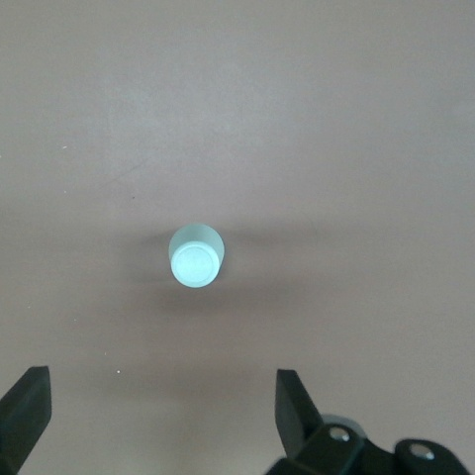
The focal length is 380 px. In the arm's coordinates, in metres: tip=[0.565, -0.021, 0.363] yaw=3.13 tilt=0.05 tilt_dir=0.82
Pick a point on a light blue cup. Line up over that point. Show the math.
Light blue cup: at (197, 247)
Where the gripper would land: (188, 256)
Offset right in the picture ≈ 0.011 m
Offset up in the picture ≈ 0.008 m
Picture right, in the arm's axes = (cos(yaw), sin(yaw)) = (cos(3.13), sin(3.13)) = (-1.000, 0.012)
Picture up, in the arm's axes = (-sin(yaw), cos(yaw)) = (-0.012, -1.000)
Move = offset right × picture right + offset up × picture up = 0.011 × (-1.000, 0.012) + 0.008 × (-0.012, -1.000) = (-0.011, -0.008) m
Goal = tip + move = (0.565, -0.021) + (-0.011, -0.008) = (0.554, -0.029) m
Distance to move = √((-0.011)² + (-0.008)²) = 0.014 m
Lined up already (within 0.02 m)? 0.014 < 0.02, so yes
